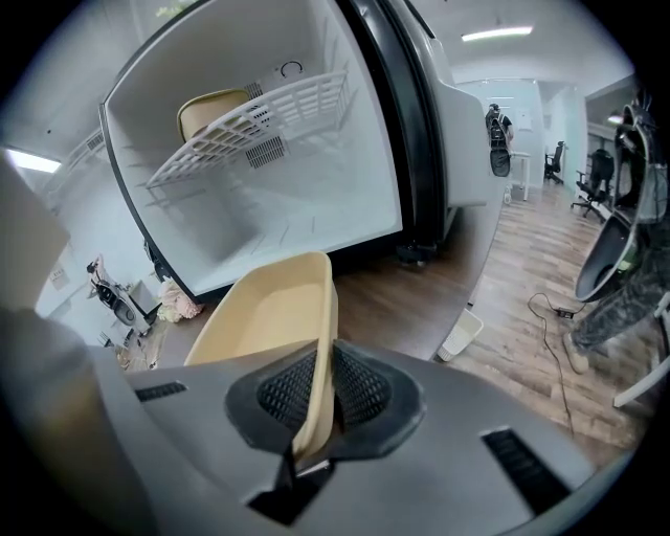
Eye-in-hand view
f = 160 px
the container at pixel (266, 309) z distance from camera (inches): 6.2
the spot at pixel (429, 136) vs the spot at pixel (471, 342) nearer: spot at pixel (429, 136)
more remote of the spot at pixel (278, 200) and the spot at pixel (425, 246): spot at pixel (278, 200)
